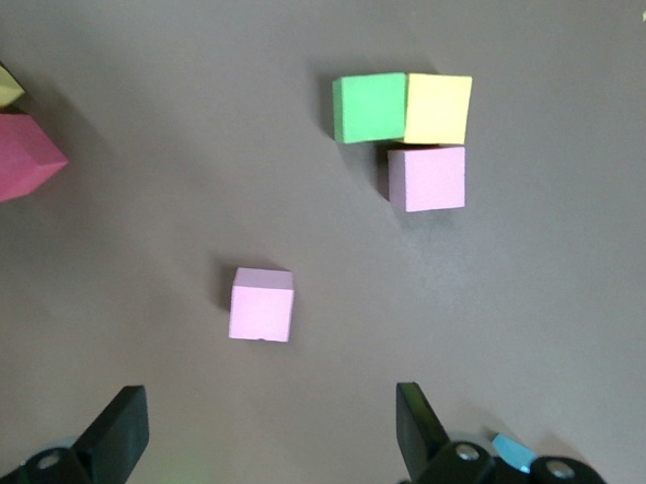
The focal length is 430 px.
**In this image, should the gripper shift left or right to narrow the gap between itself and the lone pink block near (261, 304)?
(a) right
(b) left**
(b) left

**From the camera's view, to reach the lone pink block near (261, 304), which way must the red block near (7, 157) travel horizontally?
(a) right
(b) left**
(a) right

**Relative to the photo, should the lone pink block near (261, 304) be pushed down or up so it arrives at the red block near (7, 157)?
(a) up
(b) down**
(a) up

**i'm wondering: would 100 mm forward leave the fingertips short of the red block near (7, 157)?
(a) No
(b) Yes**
(b) Yes

